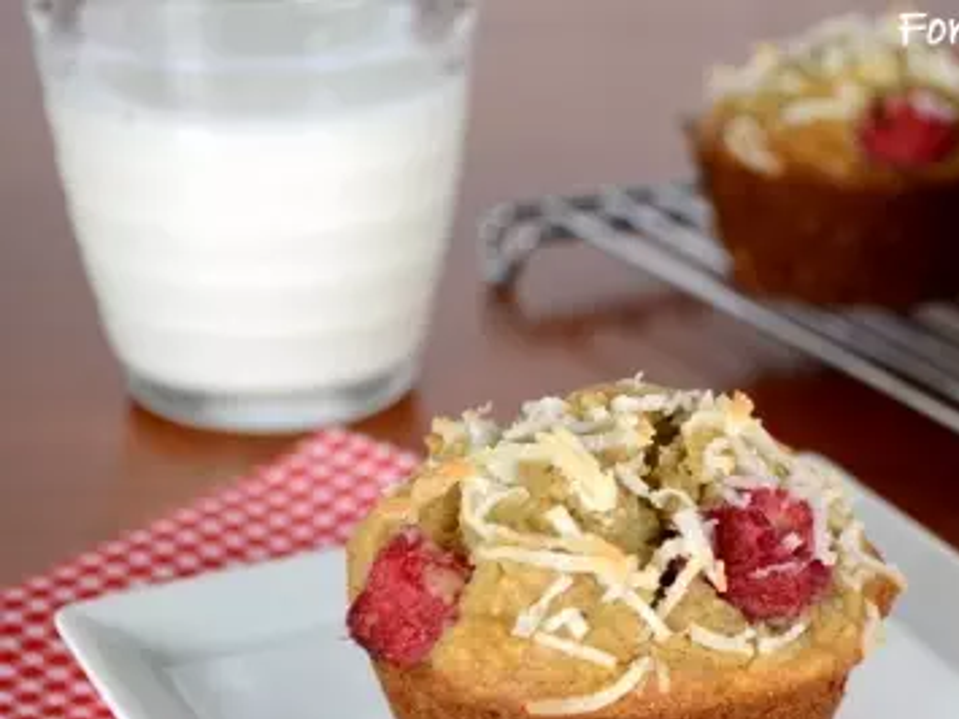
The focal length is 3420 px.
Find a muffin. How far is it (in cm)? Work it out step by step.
Location: (617, 625)
Edges: (352, 636), (887, 609)
Size in the image = sqrt((887 - 352)^2 + (636 - 609)^2) = 536 px
True size ≈ 7.4 cm
Distance = focal length * true size / size in the image = 3420 * 7.4 / 536 = 47.2 cm
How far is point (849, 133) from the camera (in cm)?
66.4
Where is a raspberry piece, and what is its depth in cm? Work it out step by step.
Location: (406, 598)
Edges: (376, 658), (436, 547)
Size in the image = sqrt((436 - 376)^2 + (658 - 547)^2) = 126 px
True size ≈ 1.7 cm
Distance = focal length * true size / size in the image = 3420 * 1.7 / 126 = 46.1 cm
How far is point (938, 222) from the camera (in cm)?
67.1
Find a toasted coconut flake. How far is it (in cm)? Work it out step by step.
Location: (595, 698)
Edges: (533, 714), (649, 668)
Size in the image = sqrt((649 - 533)^2 + (714 - 668)^2) = 125 px
True size ≈ 1.7 cm
Distance = focal length * true size / size in the image = 3420 * 1.7 / 125 = 46.5 cm
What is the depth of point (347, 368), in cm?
64.7
